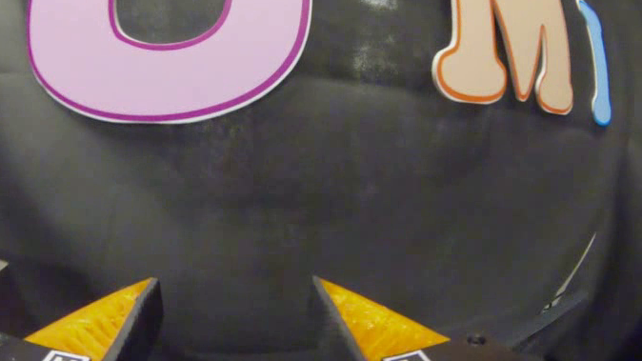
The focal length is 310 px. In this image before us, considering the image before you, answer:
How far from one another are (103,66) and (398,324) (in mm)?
294

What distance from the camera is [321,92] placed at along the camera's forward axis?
248mm

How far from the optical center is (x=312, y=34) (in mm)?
229

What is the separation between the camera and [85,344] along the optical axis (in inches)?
2.60

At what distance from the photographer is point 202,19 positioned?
20.9 centimetres

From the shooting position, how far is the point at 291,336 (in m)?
0.338

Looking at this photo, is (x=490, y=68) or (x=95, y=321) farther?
(x=490, y=68)

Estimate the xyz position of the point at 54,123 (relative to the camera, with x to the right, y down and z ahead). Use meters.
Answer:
(-0.243, -0.061, 0.207)

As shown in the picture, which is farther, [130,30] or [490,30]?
[490,30]

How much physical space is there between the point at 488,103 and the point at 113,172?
37.6cm

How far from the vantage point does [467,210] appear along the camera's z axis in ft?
1.069

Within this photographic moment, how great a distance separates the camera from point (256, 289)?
302 mm

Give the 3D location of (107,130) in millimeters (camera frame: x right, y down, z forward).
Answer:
(-184, -50, 223)

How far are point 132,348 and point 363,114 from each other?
0.807ft

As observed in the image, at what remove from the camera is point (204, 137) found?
0.794 ft

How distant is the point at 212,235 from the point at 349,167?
143 millimetres

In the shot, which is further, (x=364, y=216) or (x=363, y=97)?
(x=364, y=216)

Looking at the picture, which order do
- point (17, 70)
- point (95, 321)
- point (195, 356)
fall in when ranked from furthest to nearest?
point (195, 356) > point (17, 70) > point (95, 321)

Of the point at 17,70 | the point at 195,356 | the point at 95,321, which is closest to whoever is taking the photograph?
the point at 95,321

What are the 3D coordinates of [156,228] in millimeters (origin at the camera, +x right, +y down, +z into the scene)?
(-151, 53, 260)

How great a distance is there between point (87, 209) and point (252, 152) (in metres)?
0.178

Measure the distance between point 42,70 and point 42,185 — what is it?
137 mm

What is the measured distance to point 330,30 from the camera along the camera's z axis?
0.757 feet
